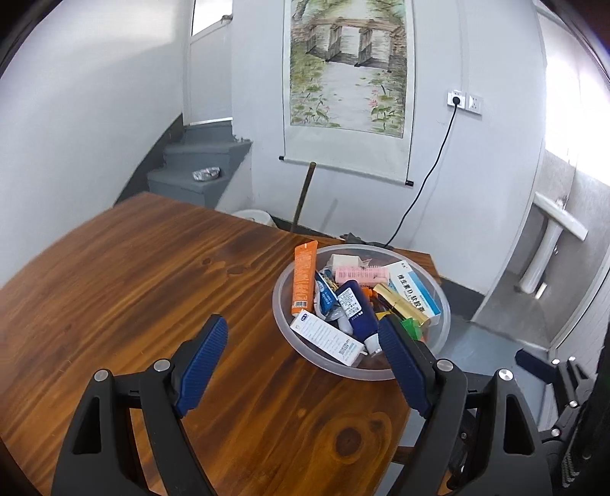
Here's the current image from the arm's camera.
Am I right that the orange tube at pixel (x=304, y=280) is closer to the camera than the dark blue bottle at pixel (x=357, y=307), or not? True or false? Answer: False.
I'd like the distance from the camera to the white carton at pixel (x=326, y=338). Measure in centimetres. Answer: 20.9 cm.
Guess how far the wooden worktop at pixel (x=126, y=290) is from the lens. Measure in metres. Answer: 0.312 m.
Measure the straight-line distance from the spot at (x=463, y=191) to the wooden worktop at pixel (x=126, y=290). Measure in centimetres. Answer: 124.7 cm.
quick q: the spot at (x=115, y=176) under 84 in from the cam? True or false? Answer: True.
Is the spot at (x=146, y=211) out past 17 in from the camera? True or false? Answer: True.
